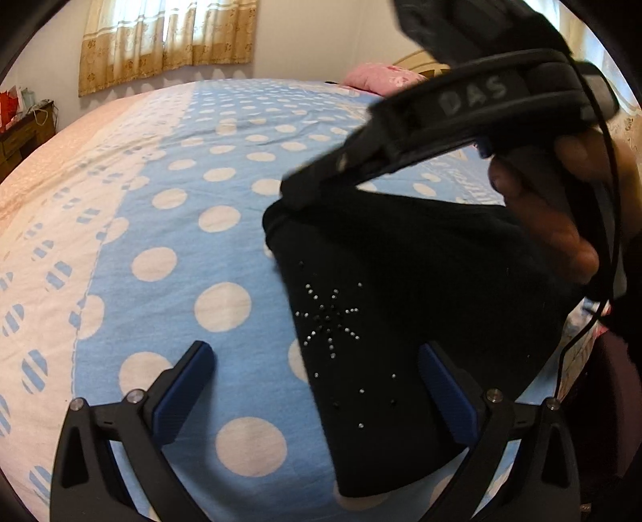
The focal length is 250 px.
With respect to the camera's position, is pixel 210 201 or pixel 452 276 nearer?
pixel 452 276

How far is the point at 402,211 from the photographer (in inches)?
6.54

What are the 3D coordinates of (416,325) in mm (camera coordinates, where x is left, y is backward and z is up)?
(-55, -121, -27)

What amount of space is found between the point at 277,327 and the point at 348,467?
0.08 meters

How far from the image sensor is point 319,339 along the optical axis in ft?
0.38

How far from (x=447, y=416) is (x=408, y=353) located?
4.3cm

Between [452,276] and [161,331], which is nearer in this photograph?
[161,331]

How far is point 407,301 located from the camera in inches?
5.06

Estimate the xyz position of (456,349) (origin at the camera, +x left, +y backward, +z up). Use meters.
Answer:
(-0.078, -0.113, -0.041)

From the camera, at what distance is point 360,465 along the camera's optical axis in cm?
8.0

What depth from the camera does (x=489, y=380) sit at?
10.2 cm

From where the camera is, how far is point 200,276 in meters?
0.13

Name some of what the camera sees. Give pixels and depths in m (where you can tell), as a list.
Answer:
- bed (168, 224): 0.156 m
- curtained window (168, 37)
- black pants (401, 306): 0.127 m

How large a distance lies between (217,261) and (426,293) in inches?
4.99

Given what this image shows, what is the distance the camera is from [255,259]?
0.15m

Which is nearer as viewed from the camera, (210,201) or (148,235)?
(148,235)

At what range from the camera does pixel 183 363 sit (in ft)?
0.28

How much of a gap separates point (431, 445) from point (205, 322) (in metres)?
0.13
